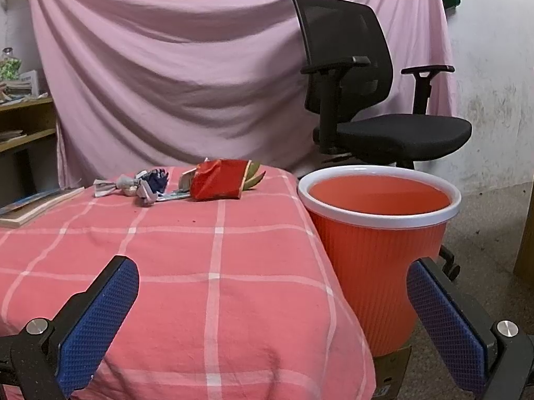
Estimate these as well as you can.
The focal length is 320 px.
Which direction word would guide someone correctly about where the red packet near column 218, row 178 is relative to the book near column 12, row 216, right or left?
right

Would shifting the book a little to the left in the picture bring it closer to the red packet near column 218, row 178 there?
no

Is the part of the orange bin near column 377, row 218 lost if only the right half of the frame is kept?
no

